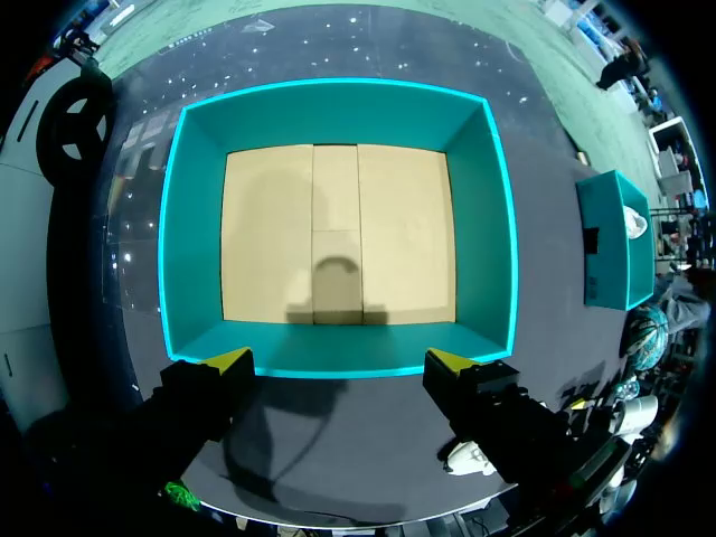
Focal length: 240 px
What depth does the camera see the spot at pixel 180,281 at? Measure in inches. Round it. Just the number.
9
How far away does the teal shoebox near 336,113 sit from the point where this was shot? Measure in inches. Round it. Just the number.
10
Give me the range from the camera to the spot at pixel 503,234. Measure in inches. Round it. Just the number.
8
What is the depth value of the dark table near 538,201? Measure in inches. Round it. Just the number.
13
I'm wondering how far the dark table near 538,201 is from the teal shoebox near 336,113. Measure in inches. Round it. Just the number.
16
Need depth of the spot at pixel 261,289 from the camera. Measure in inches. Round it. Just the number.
13
